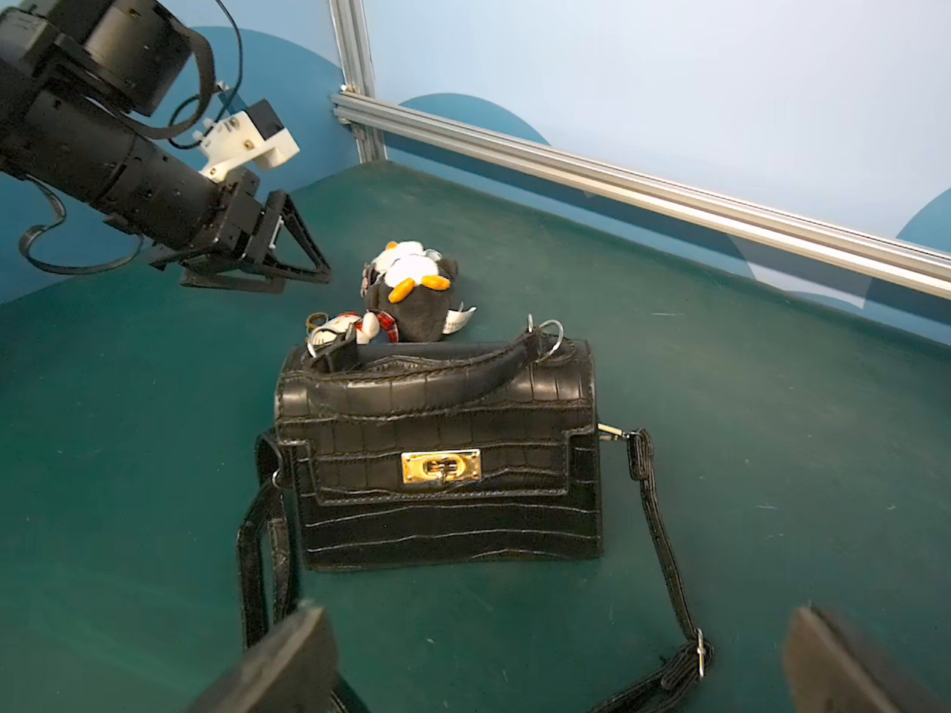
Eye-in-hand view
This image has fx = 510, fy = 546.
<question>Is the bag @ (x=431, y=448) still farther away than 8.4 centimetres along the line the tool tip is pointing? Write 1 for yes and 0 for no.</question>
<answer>1</answer>
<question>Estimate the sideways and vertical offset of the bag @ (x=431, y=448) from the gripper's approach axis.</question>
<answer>left by 6.9 centimetres; down by 8.3 centimetres</answer>
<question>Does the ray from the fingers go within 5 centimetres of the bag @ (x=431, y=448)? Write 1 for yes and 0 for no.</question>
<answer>0</answer>
